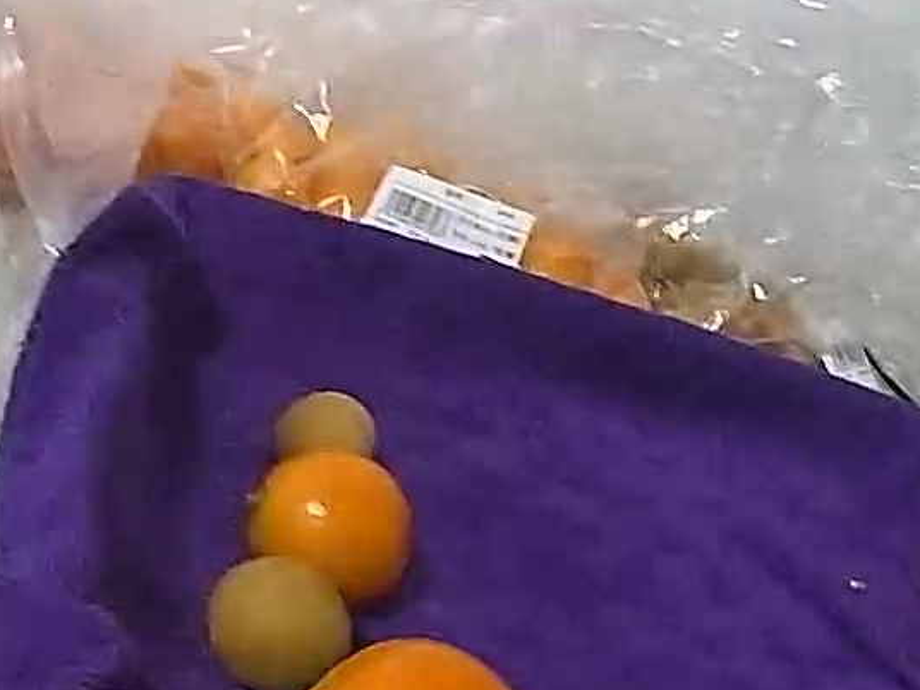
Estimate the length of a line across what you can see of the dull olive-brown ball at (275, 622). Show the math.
True span ≈ 2.5 cm
Edges: (223, 666), (328, 580)
Apparent span = √((328 - 223)² + (666 - 580)²) = 136 px
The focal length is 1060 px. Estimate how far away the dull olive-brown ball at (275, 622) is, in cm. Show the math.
Distance = focal length · true span / apparent span = 1060 · 2.5 / 136 = 19.5 cm
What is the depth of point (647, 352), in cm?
34.7
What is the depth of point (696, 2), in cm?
38.7
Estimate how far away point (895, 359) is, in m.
0.406
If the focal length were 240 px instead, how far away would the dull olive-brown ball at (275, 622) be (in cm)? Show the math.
Distance = focal length · true span / apparent span = 240 · 2.5 / 136 = 4.4 cm
